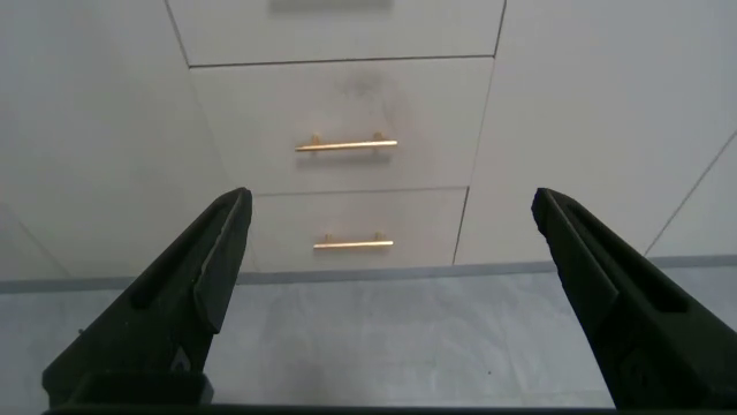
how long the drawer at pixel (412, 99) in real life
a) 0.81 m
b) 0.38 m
b) 0.38 m
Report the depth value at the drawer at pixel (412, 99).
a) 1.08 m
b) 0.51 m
b) 0.51 m
